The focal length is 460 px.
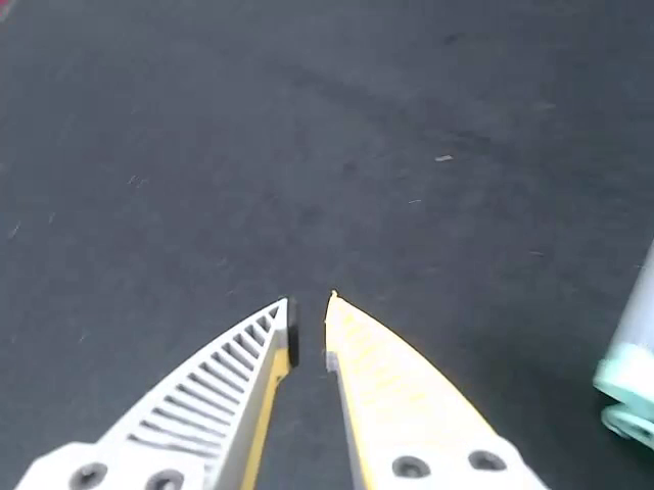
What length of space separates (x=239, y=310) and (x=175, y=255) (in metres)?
0.044

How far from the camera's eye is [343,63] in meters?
0.243

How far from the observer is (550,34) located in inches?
8.94

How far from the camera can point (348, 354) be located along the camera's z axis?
0.353 feet

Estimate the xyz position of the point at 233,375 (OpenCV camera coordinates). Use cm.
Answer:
(-1.7, 2.9, 9.7)

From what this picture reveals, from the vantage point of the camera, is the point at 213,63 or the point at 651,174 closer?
the point at 651,174

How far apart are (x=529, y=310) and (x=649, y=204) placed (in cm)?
6.9

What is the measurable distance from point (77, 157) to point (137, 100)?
4.5 cm

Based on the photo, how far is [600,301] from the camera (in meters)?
0.190

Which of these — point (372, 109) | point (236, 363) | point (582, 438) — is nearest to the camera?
point (236, 363)

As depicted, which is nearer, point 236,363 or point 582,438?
point 236,363

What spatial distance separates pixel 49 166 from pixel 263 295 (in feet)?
0.475

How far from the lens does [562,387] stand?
0.185 meters

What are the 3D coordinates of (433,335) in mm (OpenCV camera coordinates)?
(50, 41, 197)

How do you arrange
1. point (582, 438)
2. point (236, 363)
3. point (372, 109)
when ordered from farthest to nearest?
point (372, 109), point (582, 438), point (236, 363)

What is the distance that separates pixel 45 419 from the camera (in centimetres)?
22.2

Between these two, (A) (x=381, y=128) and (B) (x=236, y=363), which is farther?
(A) (x=381, y=128)

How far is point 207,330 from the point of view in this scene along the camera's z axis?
215 millimetres

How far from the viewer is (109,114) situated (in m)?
0.257

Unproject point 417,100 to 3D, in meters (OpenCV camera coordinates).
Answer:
(0.050, -0.068, 0.229)

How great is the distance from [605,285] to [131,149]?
0.235 metres

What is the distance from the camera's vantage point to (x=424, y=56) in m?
0.236

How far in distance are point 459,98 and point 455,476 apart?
192 mm
